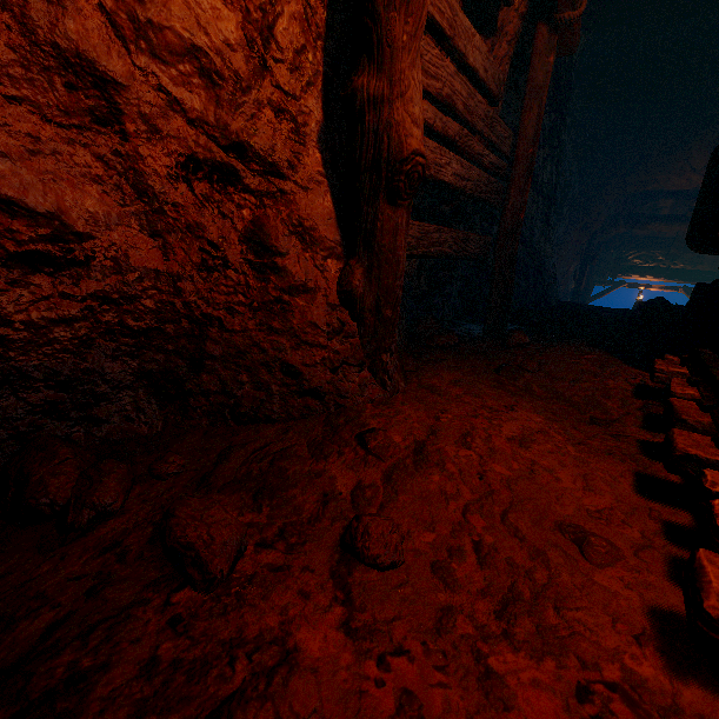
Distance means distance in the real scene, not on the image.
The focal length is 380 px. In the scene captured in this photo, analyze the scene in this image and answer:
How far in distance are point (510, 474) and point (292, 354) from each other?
1.09 meters

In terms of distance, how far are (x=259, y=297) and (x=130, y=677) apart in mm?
1381

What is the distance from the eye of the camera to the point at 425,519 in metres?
1.26

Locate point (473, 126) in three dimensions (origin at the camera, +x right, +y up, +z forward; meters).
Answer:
(0.93, 1.89, 3.07)

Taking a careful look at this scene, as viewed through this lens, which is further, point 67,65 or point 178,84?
point 178,84

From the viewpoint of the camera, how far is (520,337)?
3462 millimetres

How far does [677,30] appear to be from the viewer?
6.30 meters

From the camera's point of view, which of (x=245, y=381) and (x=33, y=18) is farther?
(x=245, y=381)

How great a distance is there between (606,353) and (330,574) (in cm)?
311

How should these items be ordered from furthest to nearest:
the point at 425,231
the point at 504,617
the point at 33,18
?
1. the point at 425,231
2. the point at 33,18
3. the point at 504,617

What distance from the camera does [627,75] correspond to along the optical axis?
690cm

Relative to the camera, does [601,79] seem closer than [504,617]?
No

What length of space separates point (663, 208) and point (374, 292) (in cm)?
1265

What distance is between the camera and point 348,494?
1.36 meters

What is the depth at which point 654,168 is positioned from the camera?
8965mm

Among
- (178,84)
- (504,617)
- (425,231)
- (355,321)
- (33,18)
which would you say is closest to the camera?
(504,617)

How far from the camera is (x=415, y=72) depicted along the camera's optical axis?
1.64 metres

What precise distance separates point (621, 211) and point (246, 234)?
485 inches

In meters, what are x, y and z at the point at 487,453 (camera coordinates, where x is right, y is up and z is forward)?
(0.54, -0.40, 1.59)

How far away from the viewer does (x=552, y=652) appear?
798 mm

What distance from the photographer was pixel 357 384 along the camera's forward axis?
1.94 meters

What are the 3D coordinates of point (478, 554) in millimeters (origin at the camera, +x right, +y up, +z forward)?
(347, -570, 1100)

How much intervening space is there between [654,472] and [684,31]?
8.53 meters
